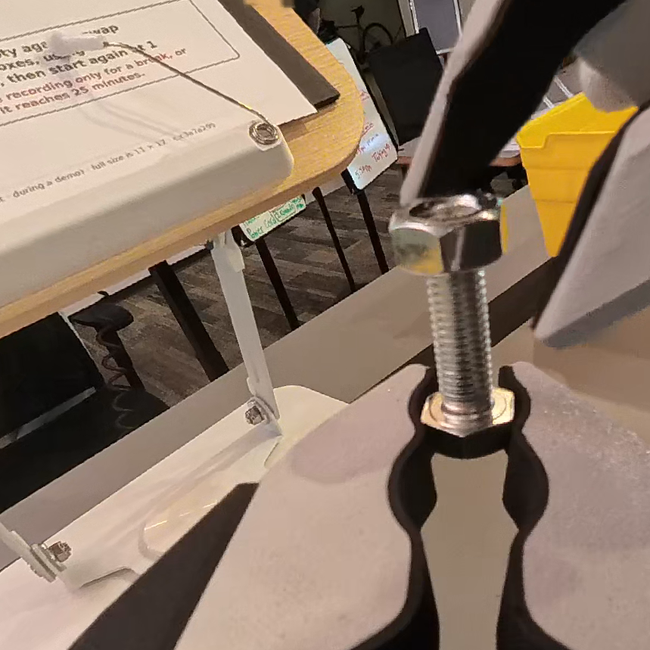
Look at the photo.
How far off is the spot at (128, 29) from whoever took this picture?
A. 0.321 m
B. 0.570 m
A

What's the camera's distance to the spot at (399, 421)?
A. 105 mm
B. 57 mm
A

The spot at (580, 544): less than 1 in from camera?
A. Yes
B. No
B

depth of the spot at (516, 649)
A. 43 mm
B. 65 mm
B

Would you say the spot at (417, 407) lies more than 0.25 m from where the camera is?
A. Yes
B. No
B

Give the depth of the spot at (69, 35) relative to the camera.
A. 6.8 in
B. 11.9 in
B

